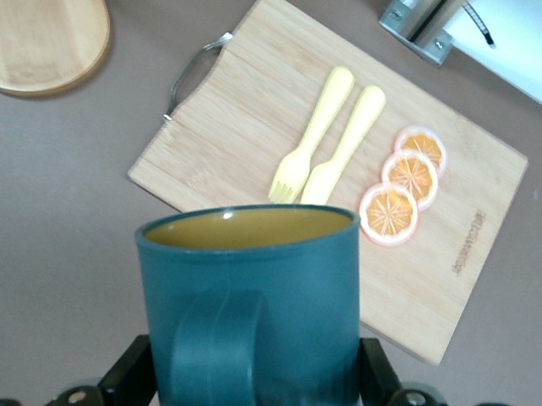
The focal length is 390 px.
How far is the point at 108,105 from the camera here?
373 mm

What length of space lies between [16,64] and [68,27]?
0.189 ft

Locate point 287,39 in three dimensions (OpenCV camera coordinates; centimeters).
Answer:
(1.6, -16.3, 39.6)

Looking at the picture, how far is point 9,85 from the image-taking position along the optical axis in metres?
0.355

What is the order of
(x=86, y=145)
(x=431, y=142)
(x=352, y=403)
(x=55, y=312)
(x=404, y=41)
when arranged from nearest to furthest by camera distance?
1. (x=352, y=403)
2. (x=55, y=312)
3. (x=86, y=145)
4. (x=431, y=142)
5. (x=404, y=41)

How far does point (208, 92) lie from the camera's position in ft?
1.220

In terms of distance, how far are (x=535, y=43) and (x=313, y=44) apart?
295 mm

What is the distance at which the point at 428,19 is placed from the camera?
1.284 ft

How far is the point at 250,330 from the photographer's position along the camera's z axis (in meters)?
0.098

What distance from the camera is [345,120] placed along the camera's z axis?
38.4cm

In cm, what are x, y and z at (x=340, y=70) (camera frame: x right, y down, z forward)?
(6.9, -13.2, 39.0)

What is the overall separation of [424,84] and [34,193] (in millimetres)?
402

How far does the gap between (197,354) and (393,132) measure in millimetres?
345

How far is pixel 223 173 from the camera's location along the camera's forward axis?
0.357m

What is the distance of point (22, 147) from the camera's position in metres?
0.353

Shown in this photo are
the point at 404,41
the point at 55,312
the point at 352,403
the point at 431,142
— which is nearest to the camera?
the point at 352,403

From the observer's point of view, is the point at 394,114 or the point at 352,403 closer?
the point at 352,403

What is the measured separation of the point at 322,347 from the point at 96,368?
0.275 meters

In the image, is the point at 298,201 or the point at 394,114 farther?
the point at 394,114

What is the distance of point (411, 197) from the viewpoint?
0.371 m

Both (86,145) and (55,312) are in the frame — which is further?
(86,145)

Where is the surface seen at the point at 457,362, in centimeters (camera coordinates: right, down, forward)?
(18.1, 15.4, 36.5)

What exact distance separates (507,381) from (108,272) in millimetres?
391
